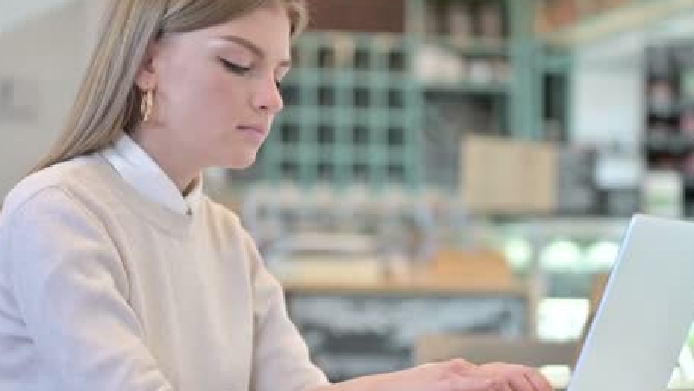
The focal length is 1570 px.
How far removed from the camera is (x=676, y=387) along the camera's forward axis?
2440mm

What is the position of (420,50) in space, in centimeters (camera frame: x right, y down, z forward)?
(52, -102, 1110)

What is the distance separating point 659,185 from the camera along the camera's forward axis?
9.22 meters

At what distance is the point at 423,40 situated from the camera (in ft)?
36.6

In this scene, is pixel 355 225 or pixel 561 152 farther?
pixel 355 225

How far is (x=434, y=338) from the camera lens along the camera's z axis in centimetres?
315

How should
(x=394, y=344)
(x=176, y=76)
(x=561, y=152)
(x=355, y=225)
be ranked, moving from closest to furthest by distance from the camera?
1. (x=176, y=76)
2. (x=394, y=344)
3. (x=561, y=152)
4. (x=355, y=225)

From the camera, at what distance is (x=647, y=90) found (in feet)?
32.1

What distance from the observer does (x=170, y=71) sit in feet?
5.78

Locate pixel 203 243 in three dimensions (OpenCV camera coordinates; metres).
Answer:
(-0.17, 0.06, 1.89)

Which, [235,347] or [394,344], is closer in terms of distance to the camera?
[235,347]

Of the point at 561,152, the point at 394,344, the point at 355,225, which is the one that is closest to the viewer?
the point at 394,344

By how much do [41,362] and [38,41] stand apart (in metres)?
5.35

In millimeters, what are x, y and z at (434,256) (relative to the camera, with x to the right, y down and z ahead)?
(400, 282, 7221)

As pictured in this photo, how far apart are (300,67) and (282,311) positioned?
8962 millimetres

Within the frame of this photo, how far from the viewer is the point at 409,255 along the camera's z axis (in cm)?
714

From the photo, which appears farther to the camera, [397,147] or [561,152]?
[397,147]

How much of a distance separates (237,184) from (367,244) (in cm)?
170

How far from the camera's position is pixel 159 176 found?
180 cm

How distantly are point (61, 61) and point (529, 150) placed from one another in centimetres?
206

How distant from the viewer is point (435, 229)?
7800 millimetres

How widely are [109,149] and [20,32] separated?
519 centimetres

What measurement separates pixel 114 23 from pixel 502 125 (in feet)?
32.1
